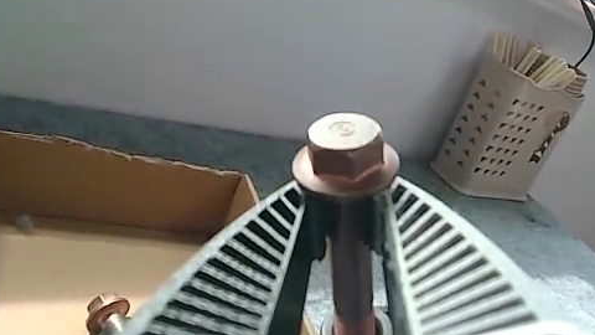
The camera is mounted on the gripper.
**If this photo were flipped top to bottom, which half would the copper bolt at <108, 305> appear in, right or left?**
left

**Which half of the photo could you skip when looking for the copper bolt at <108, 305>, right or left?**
right

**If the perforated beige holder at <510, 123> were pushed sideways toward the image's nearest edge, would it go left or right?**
right

